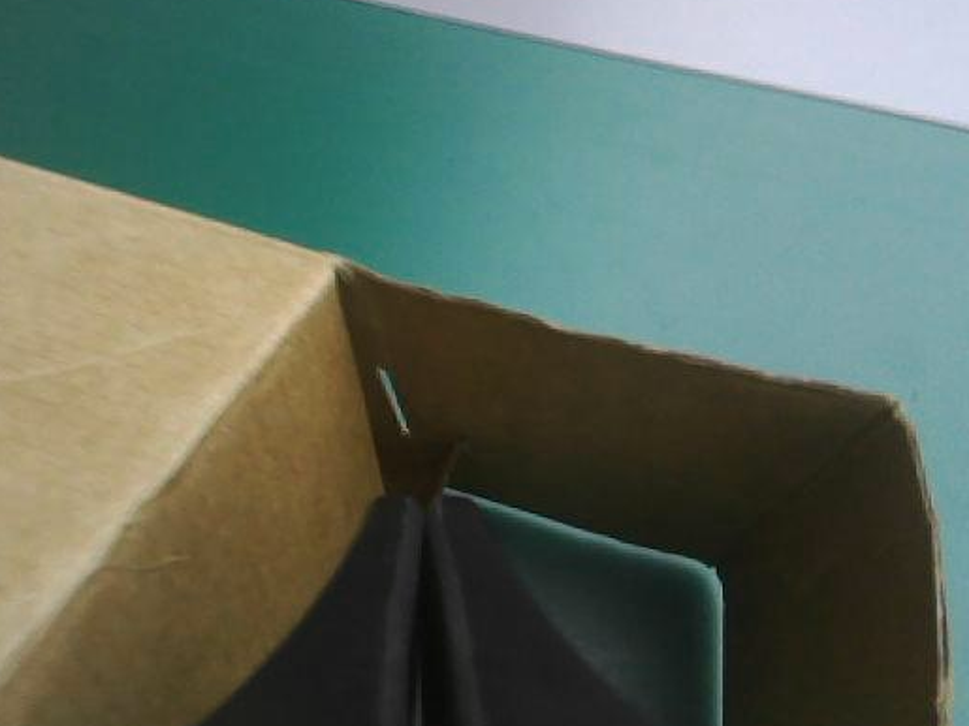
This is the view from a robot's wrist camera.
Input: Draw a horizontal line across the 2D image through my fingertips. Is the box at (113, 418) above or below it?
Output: above
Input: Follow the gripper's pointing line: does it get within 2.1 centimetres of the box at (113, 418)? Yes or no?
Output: no
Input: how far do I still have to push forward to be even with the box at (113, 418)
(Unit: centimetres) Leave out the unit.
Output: 3.4
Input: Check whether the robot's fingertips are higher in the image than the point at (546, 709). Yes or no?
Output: yes
